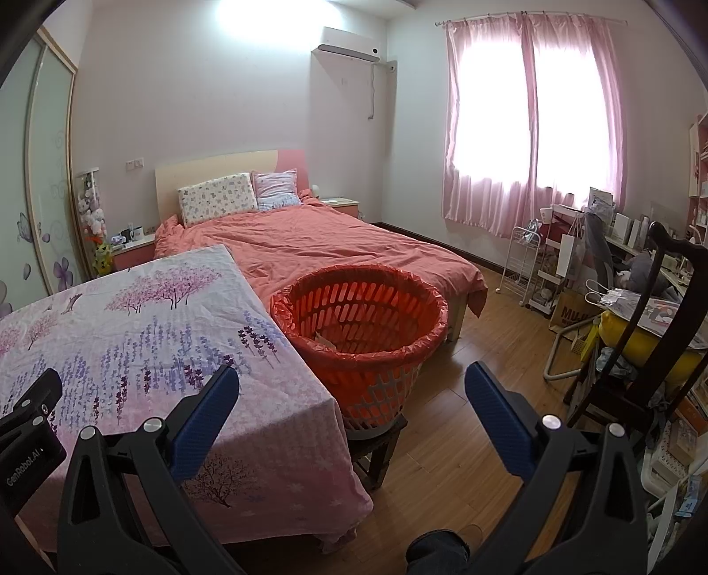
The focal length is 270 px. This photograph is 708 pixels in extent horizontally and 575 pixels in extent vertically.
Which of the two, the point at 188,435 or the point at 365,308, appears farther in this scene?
the point at 365,308

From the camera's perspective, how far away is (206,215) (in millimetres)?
1882

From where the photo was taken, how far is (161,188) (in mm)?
1748

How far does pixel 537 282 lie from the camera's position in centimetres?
174.9

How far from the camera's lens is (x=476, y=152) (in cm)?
208.9

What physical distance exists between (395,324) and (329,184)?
8.553 feet

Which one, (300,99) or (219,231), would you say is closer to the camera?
(219,231)

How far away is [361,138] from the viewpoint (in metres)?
2.82

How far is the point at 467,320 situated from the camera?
160.8cm

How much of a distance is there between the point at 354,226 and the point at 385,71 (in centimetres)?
245.4

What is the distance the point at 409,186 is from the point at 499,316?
1902mm

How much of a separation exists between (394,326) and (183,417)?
1.622 feet

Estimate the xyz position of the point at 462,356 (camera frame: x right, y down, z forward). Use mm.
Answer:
(568, 352, 1317)

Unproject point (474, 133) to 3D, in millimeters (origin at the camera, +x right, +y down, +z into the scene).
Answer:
(1110, -1428, 2038)

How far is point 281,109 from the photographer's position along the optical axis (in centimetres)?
215.9

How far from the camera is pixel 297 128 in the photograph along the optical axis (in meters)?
2.34

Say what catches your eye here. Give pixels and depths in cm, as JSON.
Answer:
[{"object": "bed", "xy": [319, 248], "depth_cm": 137.4}]

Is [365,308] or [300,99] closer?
[365,308]
